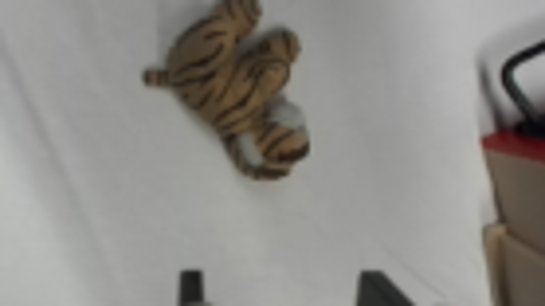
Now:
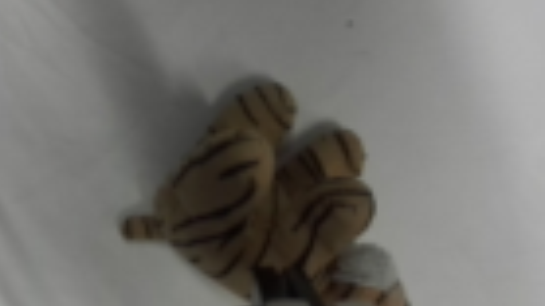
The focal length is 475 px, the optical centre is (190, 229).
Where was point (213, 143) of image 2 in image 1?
[203, 19]
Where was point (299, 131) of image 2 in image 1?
[263, 29]
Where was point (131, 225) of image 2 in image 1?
[149, 75]
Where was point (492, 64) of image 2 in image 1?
[391, 1]
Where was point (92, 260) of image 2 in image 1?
[121, 96]
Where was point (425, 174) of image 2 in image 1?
[339, 70]
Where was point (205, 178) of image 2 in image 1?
[196, 39]
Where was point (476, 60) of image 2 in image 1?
out of view
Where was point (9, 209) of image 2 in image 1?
[74, 54]
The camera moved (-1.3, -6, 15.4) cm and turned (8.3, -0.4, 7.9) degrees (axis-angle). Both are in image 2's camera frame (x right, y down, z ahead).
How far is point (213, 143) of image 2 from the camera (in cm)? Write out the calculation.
In image 1: (203, 19)
Lens distortion: small
Corrected for the turn = (203, 19) rotated by (-8.3, 0.4, -7.9) degrees = (183, 97)
Shift in y = 97 - 143 = -46 px
Pixels from centre = 97 - 229 = -132 px
Depth = (focal length · move down - pixels from centre · move ahead) / shift = (475 · (-6) - (-132) · 15.4) / (-46) = (-2850 - (-2032.8)) / (-46) = -817.2 / (-46) = 17.8 cm
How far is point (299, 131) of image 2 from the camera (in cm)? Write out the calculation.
In image 1: (263, 29)
Lens distortion: small
Corrected for the turn = (263, 29) rotated by (-8.3, 0.4, -7.9) degrees = (240, 98)
Shift in x = 240 - 299 = -59 px
Pixels from centre = 240 - 190 = 50 px
Depth = (focal length · move right - pixels from centre · move ahead) / shift = (475 · (-1.3) - 50 · 15.4) / (-59) = (-617.5 - 770) / (-59) = -1387.5 / (-59) = 23.5 cm
